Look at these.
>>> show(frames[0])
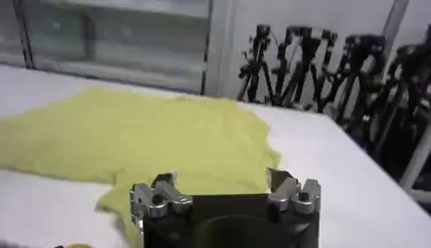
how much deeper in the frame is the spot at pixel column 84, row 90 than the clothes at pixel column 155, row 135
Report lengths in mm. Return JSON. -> {"value_mm": 159}
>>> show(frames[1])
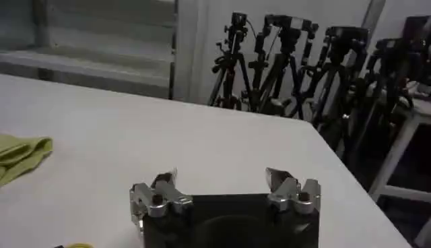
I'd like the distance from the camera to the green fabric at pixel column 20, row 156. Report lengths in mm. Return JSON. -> {"value_mm": 305}
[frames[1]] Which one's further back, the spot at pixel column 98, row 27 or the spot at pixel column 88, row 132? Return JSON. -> {"value": "spot at pixel column 98, row 27"}
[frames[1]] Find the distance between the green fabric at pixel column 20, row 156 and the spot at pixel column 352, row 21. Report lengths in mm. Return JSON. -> {"value_mm": 1736}
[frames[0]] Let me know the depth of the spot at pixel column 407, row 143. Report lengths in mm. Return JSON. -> {"value_mm": 1253}
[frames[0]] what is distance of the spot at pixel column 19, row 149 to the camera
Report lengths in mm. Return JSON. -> {"value_mm": 301}
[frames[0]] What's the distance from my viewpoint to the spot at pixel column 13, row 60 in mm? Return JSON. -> {"value_mm": 1355}
